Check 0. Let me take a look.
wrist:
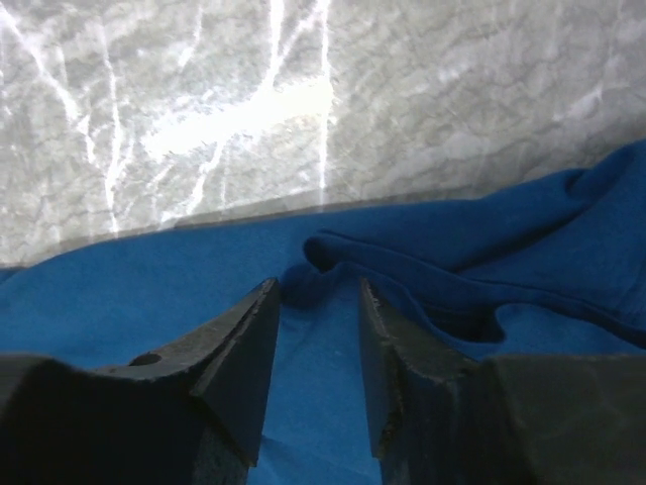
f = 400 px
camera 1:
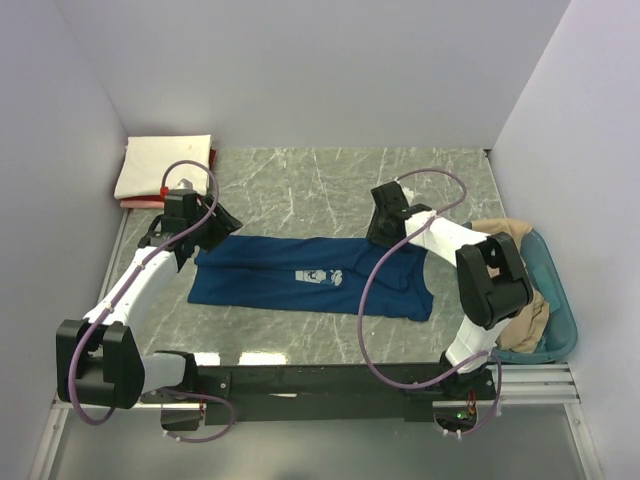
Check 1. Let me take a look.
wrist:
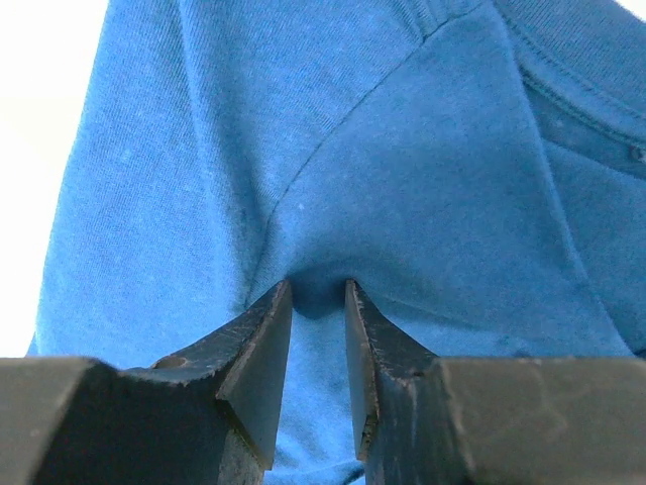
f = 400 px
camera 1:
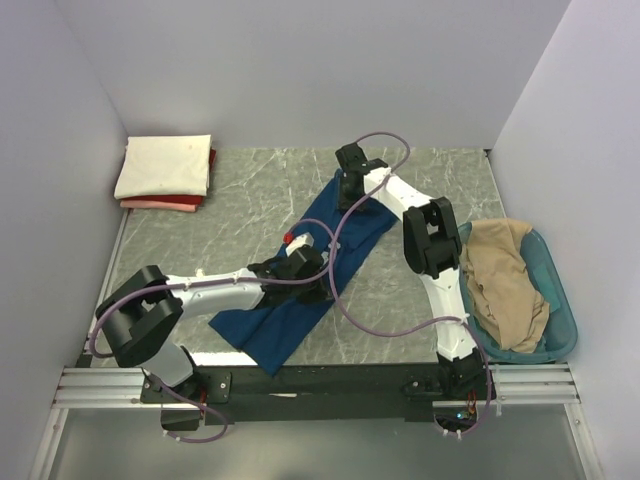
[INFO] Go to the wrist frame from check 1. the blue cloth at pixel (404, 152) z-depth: 12.1cm
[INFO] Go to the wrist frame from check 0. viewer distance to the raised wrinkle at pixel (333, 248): 15.3cm
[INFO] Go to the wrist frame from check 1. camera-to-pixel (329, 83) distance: 11.4cm
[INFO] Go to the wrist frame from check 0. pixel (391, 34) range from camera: 14.5cm
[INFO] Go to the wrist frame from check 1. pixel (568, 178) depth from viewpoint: 11.9cm
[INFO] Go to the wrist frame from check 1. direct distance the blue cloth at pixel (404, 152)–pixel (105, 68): 9.2cm
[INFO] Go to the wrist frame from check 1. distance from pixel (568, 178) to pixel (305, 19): 9.0cm
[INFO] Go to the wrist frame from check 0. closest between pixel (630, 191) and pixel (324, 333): Pixel (630, 191)
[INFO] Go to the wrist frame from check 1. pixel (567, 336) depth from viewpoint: 14.1cm
